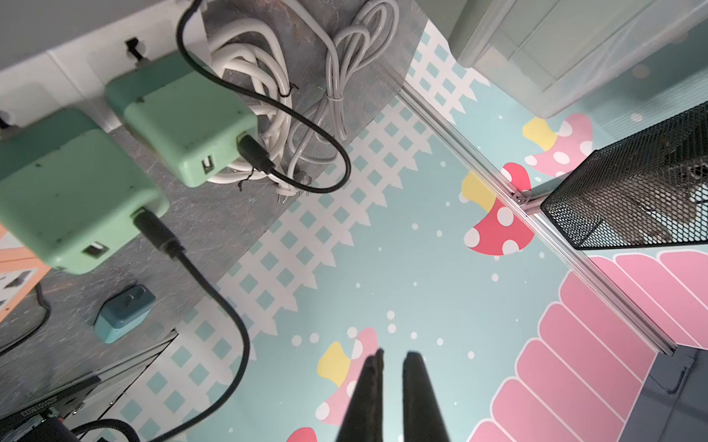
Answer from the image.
Q: Is pixel column 324, row 33 or pixel column 202, row 336 the nearer one? Reply in plain English.
A: Pixel column 324, row 33 is nearer the lens.
Q: Does the gap between the lens and pixel column 627, row 95 exceed 30 centimeters? Return a boolean.
A: True
Q: In the actual world, pixel column 142, row 111 is how far from pixel column 324, row 33? Reply in plain English.
A: That's roughly 19.2 centimeters.
Q: For this image, determine the depth of pixel column 142, row 111. Reply in plain English.
A: Its depth is about 13.7 centimeters.
